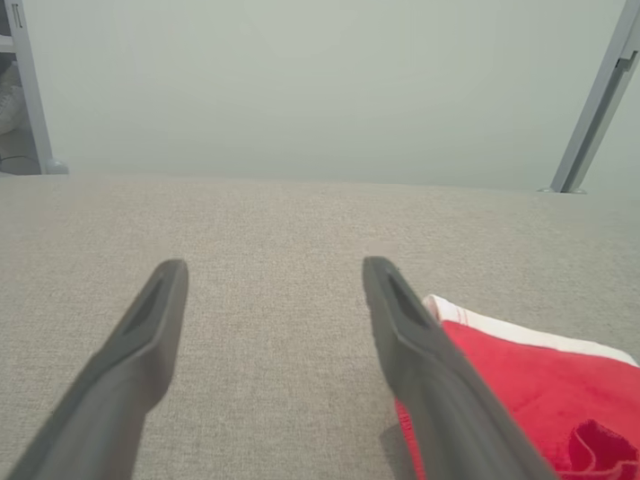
1. Identify the one closer to the camera: pixel (162,33) or pixel (28,431).
Pixel (28,431).
2. Is pixel (333,16) or pixel (98,189) the nearer one?
Pixel (98,189).
3. Camera-wise, pixel (150,130) or pixel (323,286), which is closer?
Pixel (323,286).
4. what depth is pixel (374,129) at
[centimetres]
About 81.9 centimetres.
5. Could you tell me how far apart pixel (162,33) and pixel (323,286) really are, in centimetres?
About 57.3 centimetres.
